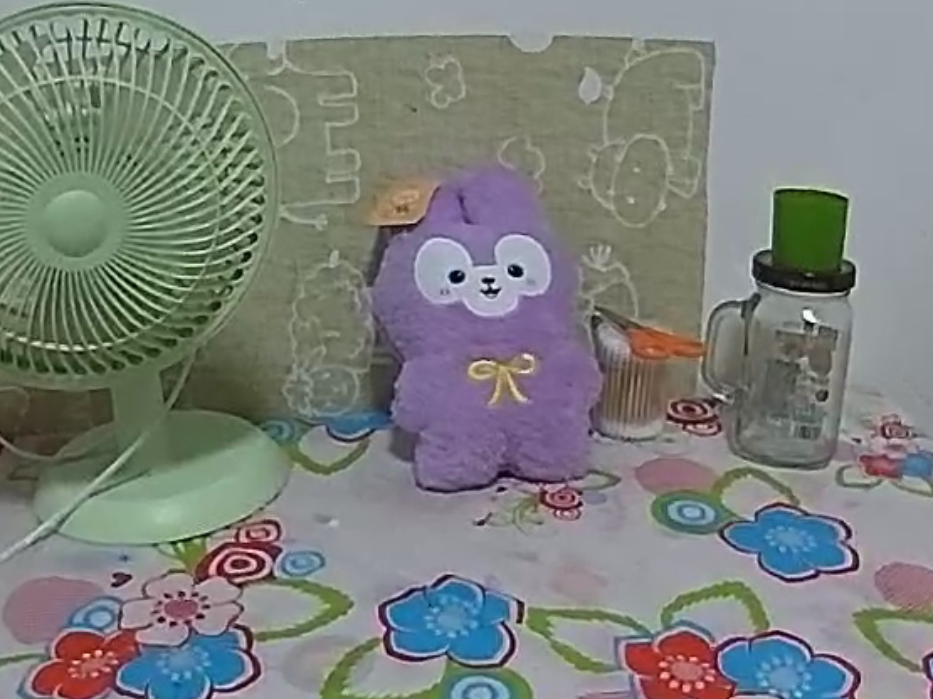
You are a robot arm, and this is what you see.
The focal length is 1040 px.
Someone wants to drag the green lid to the green desk fan. Do they drag it right or left in the picture?
(1) right (2) left
Answer: (2)
With the purple plush rabbit as the fixed target, is the green lid moved down or up in the image?
(1) up (2) down
Answer: (2)
Toward the purple plush rabbit: must the green lid shift left or right in the frame?
(1) right (2) left
Answer: (2)
